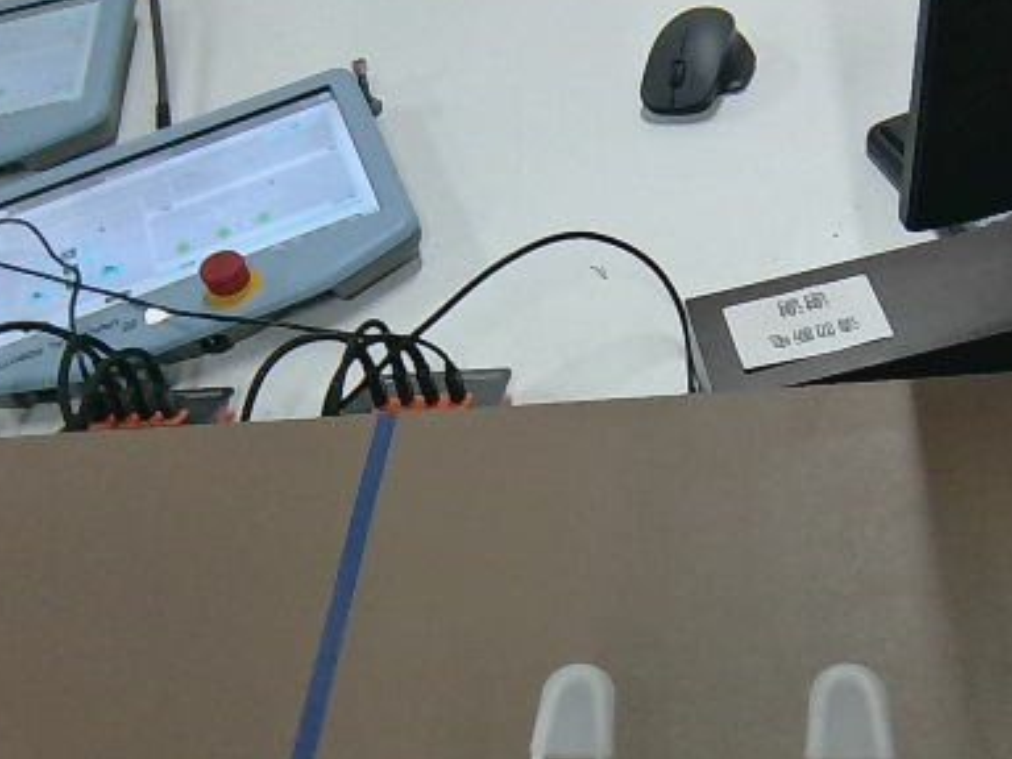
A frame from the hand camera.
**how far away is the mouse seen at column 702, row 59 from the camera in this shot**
Approximately 84.7cm.

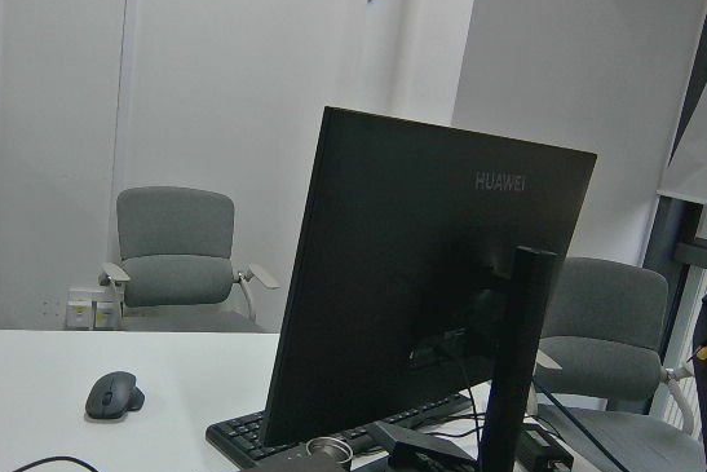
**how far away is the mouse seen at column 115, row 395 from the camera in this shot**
Approximately 83.4cm.

